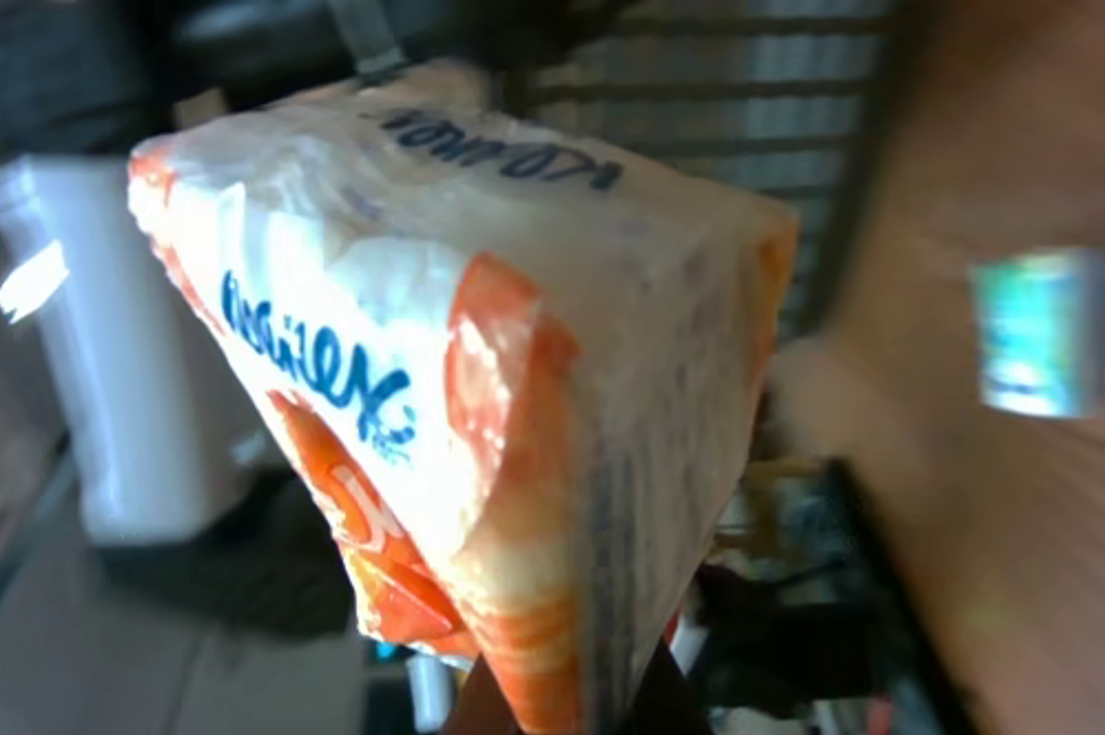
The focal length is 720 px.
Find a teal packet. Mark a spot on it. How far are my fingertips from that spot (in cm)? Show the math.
Where the fingertips would meet: at (598, 659), depth ≈ 9.5 cm
Teal packet: at (1046, 291), depth ≈ 31.3 cm
Ahead = object depth − fingertip depth = 31.3 − 9.5 = 21.8 cm
Right of the fingertips ≈ 19.6 cm
Down from the fingertips ≈ -8.1 cm
Total distance = √(ahead² + right² + down²) = √(21.8² + 19.6² + (-8.1)²) = 30.4 cm
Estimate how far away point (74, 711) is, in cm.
259.1
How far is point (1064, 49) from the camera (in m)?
0.339
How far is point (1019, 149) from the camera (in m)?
0.370
